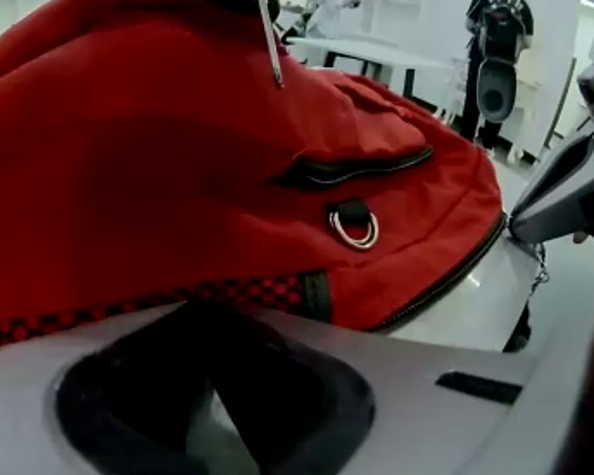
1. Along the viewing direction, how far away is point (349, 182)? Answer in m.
0.155 m
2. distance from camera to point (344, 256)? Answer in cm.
12.7 cm
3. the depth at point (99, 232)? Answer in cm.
6.0 cm
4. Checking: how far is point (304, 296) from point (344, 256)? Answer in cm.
2.9 cm
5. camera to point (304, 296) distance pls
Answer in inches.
4.3 in
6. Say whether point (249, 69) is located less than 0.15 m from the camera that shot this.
yep
